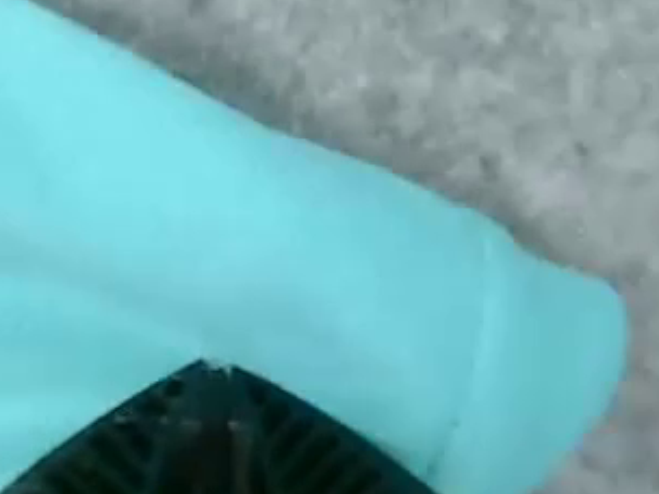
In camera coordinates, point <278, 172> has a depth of 0.118 metres.
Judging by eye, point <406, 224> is 0.122 metres from the camera.
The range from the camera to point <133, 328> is 0.123 metres.
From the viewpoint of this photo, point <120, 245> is 0.120 metres away.
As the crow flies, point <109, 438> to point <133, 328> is 0.017 metres.
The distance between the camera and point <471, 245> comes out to 0.124 metres.
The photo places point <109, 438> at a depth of 0.111 metres.
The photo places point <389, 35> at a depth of 0.118 metres.
